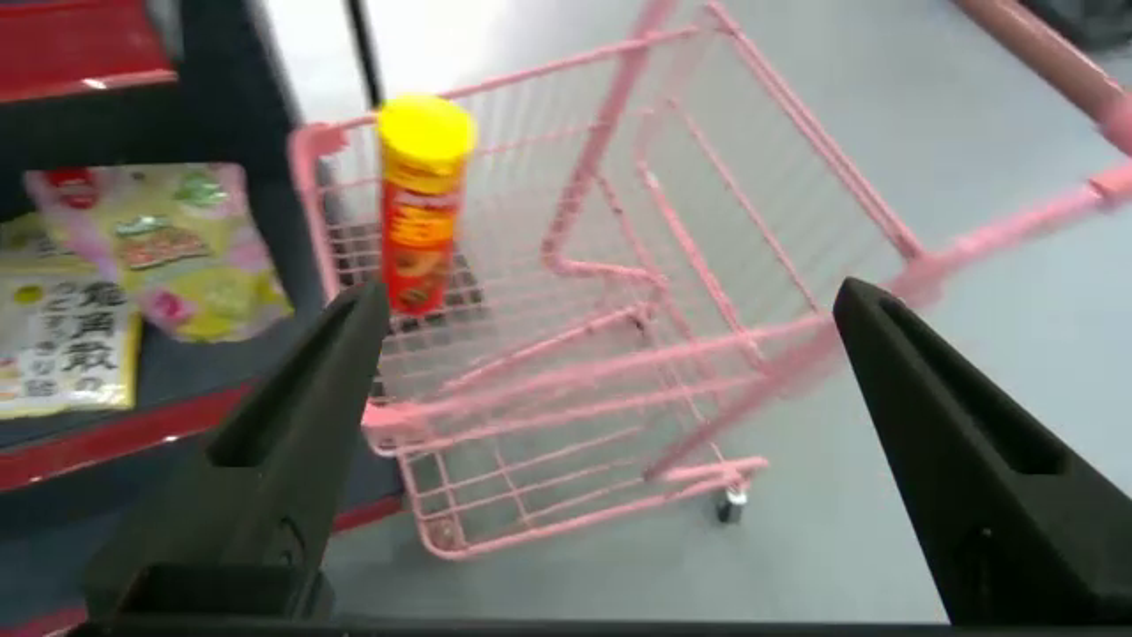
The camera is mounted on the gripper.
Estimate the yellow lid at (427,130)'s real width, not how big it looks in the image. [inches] 2.7
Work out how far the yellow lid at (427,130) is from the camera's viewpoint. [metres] 0.423
